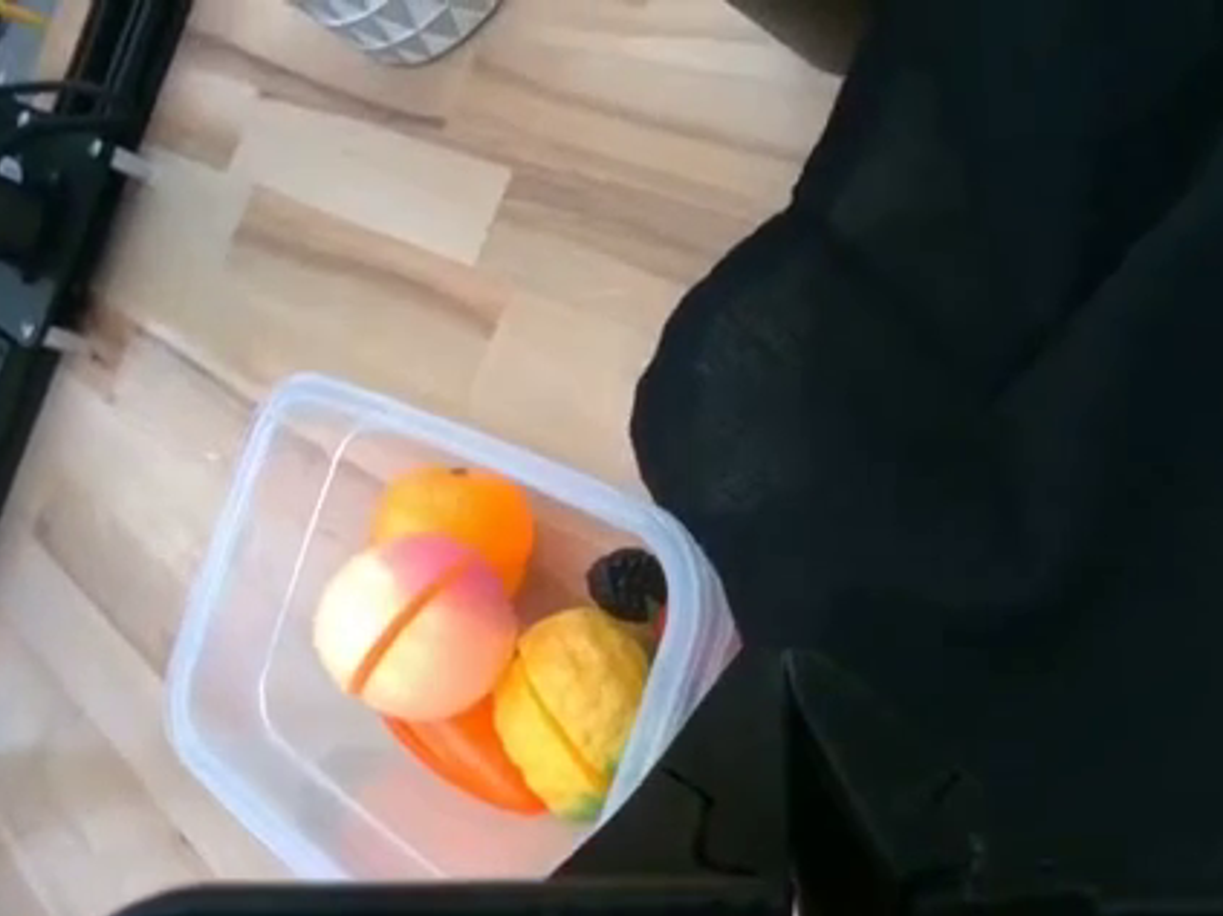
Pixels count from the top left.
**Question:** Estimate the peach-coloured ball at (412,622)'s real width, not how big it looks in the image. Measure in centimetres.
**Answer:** 5.2 centimetres.

